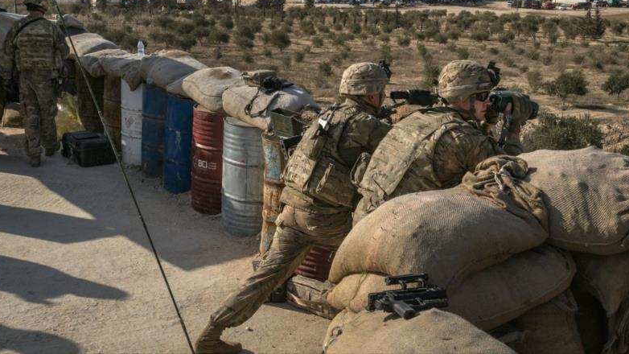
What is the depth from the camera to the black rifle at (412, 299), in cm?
302.3
